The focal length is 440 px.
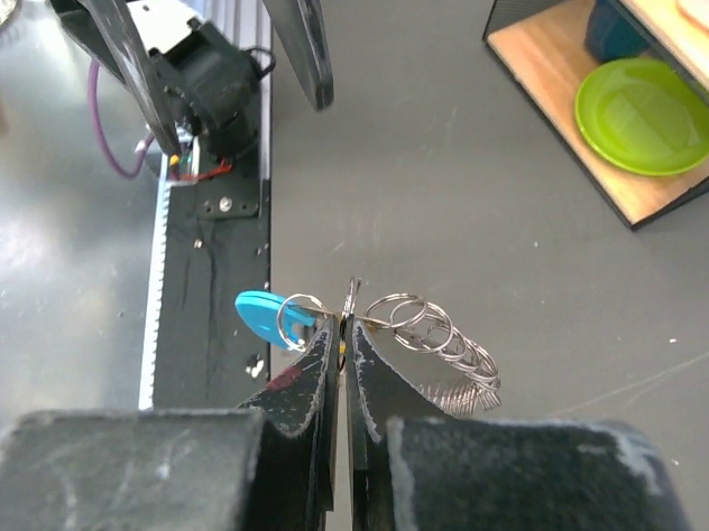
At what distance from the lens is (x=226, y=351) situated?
0.442m

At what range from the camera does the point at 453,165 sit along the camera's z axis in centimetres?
50.2

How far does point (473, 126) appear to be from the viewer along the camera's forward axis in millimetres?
517

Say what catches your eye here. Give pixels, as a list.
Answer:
- keyring (436, 332)

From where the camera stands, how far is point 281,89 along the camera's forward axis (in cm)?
54.5

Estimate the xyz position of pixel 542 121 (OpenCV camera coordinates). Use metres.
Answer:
(0.221, -0.170, 0.514)

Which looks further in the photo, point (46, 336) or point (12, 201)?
point (12, 201)

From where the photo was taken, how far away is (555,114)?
502mm

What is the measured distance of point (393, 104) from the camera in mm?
531

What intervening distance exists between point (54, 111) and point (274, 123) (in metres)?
0.279

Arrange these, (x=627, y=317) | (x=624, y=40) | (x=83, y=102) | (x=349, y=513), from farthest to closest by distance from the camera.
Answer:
(x=83, y=102) > (x=624, y=40) > (x=627, y=317) > (x=349, y=513)

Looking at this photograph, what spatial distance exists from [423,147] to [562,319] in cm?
24.2

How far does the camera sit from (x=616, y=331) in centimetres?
43.6

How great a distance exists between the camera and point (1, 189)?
0.511 metres

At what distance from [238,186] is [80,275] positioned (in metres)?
0.196

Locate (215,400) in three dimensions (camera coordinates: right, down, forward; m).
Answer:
(-0.136, 0.132, 0.428)

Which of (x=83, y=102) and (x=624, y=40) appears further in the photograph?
(x=83, y=102)

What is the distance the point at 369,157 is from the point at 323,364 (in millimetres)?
435
